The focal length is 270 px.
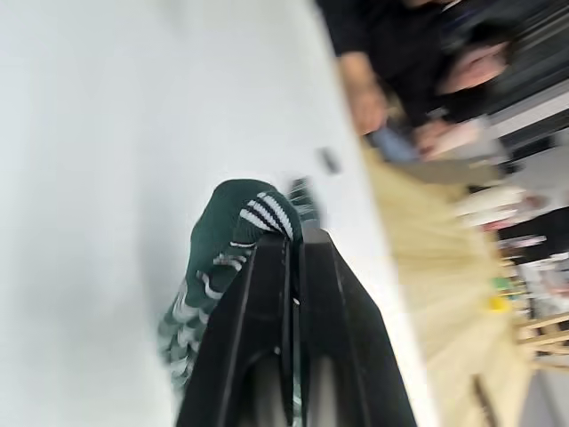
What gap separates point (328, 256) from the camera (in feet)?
0.23

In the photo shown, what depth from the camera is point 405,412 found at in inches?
1.87

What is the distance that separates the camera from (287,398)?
2.25 inches

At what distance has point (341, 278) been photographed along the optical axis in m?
0.07

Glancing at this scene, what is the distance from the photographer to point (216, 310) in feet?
0.20

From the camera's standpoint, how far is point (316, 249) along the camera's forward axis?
74 mm

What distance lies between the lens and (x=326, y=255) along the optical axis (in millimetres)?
71
